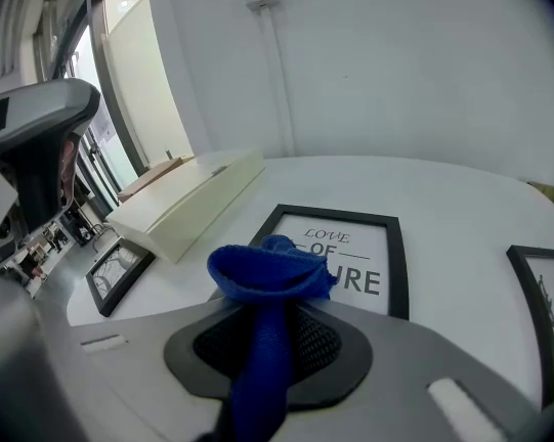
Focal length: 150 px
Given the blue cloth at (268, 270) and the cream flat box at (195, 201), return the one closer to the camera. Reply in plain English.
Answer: Weighing the blue cloth at (268, 270) against the cream flat box at (195, 201) for camera distance, the nearer is the blue cloth.
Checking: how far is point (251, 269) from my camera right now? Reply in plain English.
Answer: Looking through the camera, point (251, 269) is about 3.7in away.
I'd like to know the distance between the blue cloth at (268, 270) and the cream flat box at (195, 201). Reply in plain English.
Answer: The distance separating the blue cloth at (268, 270) and the cream flat box at (195, 201) is roughly 6.5in.
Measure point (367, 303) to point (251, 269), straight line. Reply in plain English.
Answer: Measured point to point, point (367, 303) and point (251, 269) are 3.8in apart.
